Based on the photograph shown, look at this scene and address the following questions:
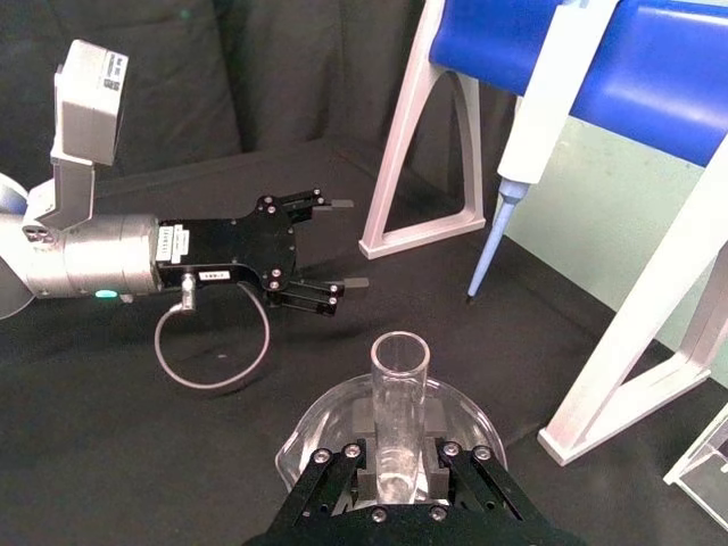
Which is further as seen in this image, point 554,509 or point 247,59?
point 247,59

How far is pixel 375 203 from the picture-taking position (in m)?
0.486

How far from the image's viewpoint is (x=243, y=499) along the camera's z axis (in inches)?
11.54

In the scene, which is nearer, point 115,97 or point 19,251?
point 115,97

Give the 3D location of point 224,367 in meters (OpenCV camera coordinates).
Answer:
(-0.117, 0.080, 0.378)

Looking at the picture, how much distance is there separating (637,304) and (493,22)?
0.759ft

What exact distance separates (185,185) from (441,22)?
0.425 m

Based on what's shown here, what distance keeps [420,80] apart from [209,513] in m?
0.386

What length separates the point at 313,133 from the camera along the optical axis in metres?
0.773

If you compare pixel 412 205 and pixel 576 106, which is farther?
pixel 412 205

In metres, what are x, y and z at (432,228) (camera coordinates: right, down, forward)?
(0.084, -0.055, 0.543)

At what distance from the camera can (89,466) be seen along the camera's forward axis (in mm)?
310

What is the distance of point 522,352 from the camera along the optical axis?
15.95 inches

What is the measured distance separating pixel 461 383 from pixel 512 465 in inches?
3.03

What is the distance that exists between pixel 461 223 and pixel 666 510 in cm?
34.8

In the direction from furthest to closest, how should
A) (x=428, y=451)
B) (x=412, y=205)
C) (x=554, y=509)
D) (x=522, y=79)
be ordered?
(x=412, y=205), (x=522, y=79), (x=554, y=509), (x=428, y=451)

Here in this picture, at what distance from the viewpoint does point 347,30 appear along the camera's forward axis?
682 mm

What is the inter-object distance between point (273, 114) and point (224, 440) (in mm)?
556

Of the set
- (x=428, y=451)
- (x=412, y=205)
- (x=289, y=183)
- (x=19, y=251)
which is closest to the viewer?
(x=428, y=451)

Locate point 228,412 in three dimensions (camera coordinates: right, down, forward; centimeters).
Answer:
(-10.4, 10.7, 34.5)

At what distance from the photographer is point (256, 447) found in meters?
0.322

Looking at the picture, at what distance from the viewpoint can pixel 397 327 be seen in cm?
42.6

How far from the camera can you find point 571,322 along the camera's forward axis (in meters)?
0.433
